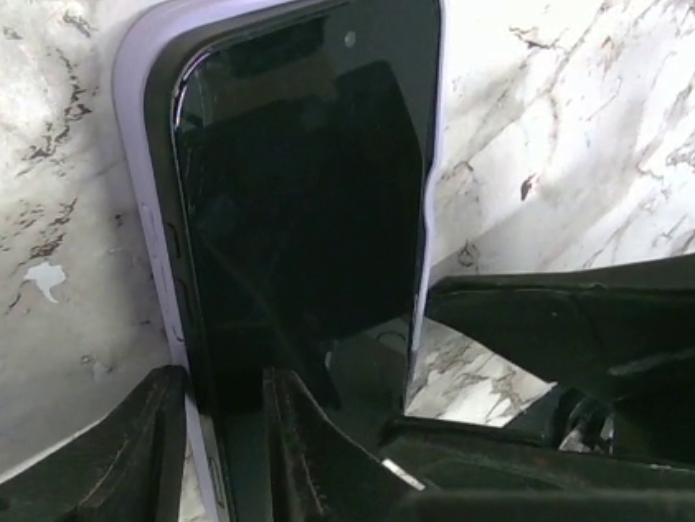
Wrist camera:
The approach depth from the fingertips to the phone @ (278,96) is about 0.8 inches.
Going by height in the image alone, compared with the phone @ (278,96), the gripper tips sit lower.
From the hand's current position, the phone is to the right.
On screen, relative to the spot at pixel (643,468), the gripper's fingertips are higher.
